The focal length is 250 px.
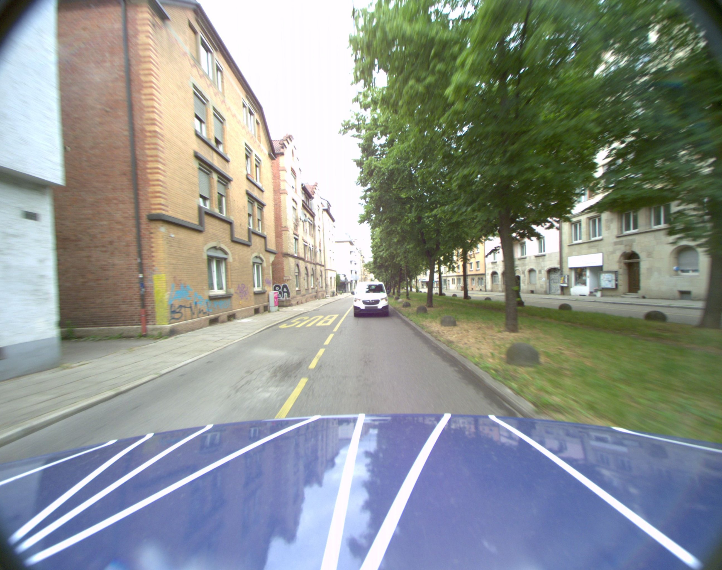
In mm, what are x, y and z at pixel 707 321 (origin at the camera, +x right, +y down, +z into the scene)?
(8374, 805, 6159)

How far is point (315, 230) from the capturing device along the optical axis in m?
33.2

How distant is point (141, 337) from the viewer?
8176mm

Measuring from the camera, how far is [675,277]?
15.1m

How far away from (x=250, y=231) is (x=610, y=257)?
25535 millimetres

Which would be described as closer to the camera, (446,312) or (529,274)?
(446,312)

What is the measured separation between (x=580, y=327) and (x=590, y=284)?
1842cm

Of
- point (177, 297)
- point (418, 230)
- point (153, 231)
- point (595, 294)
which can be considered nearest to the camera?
point (153, 231)

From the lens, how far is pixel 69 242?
8.25 meters

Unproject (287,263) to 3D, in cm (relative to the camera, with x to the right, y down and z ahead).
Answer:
(-645, -211, 2167)

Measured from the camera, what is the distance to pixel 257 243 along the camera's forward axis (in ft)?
50.7

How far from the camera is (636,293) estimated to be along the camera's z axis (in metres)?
17.9

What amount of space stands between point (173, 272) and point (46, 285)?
357cm

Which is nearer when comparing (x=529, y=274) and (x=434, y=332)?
(x=434, y=332)

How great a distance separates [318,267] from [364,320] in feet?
72.6

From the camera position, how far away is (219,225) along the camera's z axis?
1156cm

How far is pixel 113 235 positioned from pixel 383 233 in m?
10.8

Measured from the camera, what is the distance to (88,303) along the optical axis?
27.3 ft

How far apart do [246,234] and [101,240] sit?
21.0 feet

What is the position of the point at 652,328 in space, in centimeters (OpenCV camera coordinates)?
(790, 109, 690)

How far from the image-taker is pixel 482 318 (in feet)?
32.6

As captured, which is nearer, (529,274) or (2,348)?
(2,348)

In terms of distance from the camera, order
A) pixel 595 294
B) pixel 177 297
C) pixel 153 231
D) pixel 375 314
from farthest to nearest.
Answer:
1. pixel 595 294
2. pixel 375 314
3. pixel 177 297
4. pixel 153 231
